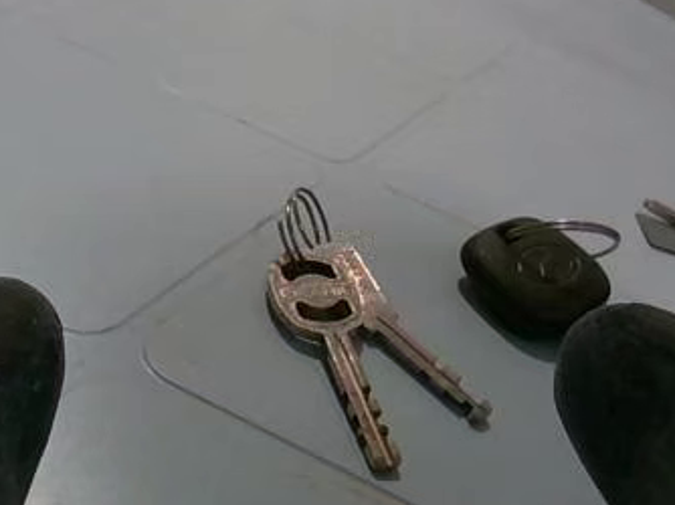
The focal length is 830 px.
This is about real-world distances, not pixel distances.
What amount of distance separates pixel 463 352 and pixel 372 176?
0.264ft

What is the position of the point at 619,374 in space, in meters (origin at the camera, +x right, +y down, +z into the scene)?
(0.031, 0.014, 0.094)

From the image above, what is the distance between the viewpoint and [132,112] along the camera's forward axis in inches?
9.44

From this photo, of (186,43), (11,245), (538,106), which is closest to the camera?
(11,245)

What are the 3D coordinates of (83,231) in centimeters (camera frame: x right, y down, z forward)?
(-5.9, -0.5, 18.6)

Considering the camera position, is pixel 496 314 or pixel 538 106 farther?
pixel 538 106

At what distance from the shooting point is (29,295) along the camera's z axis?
90mm

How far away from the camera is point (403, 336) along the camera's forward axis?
0.189m

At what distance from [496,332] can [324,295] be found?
0.048 metres

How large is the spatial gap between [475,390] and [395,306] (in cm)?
3.0

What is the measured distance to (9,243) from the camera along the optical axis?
17.3 cm

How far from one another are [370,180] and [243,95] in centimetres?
5.4

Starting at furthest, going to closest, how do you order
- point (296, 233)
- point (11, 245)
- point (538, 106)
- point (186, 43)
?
point (538, 106) > point (186, 43) > point (296, 233) > point (11, 245)

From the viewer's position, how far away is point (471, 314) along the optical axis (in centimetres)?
21.5

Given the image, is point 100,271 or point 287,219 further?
point 287,219

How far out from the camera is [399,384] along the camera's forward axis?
0.595 feet

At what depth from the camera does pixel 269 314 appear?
7.34 inches

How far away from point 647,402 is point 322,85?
23.6cm

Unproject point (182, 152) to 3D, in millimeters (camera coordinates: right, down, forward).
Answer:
(-44, -28, 231)

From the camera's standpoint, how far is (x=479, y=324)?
0.212 meters

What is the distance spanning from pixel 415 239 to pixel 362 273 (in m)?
0.038

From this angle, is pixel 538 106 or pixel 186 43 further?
pixel 538 106

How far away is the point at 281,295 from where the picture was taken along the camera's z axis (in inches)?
7.37
